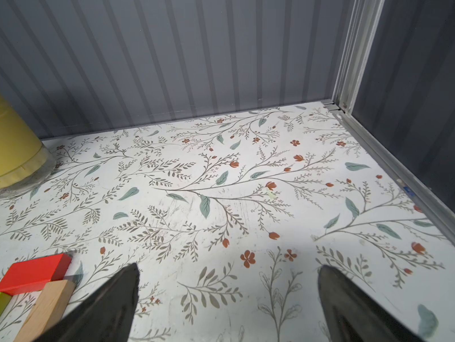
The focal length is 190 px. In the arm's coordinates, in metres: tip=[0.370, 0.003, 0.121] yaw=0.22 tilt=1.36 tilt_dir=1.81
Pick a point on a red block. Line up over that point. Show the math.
Red block: pixel (28, 276)
Where the gripper would land: (244, 337)
Error right in the picture ≈ -0.234 m
Error up in the picture ≈ 0.047 m
Picture right, in the arm's axes = (cos(yaw), sin(yaw)) = (cos(0.22), sin(0.22)) = (0.976, 0.218)
Picture up, in the arm's axes = (-sin(yaw), cos(yaw)) = (-0.218, 0.976)
Move = error right * picture right + error up * picture up = -0.234 * (0.976, 0.218) + 0.047 * (-0.218, 0.976) = (-0.239, -0.005) m
New position = tip + move = (0.370, 0.003) + (-0.239, -0.005) = (0.131, -0.002) m
Length of the move = sqrt((-0.239)^2 + (-0.005)^2) = 0.239 m
Lined up to begin with (within 0.02 m)? 0.239 >= 0.02, so no
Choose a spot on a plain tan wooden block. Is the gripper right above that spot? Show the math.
Plain tan wooden block: pixel (47, 311)
Where the gripper would land: (244, 337)
Error right in the picture ≈ -0.187 m
Error up in the picture ≈ 0.016 m
Picture right, in the arm's axes = (cos(yaw), sin(yaw)) = (cos(0.22), sin(0.22)) = (0.976, 0.218)
Picture up, in the arm's axes = (-sin(yaw), cos(yaw)) = (-0.218, 0.976)
Move = error right * picture right + error up * picture up = -0.187 * (0.976, 0.218) + 0.016 * (-0.218, 0.976) = (-0.186, -0.025) m
New position = tip + move = (0.370, 0.003) + (-0.186, -0.025) = (0.184, -0.022) m
Length of the move = sqrt((-0.186)^2 + (-0.025)^2) = 0.188 m
Lined up (within 0.02 m)? 0.188 >= 0.02, so no
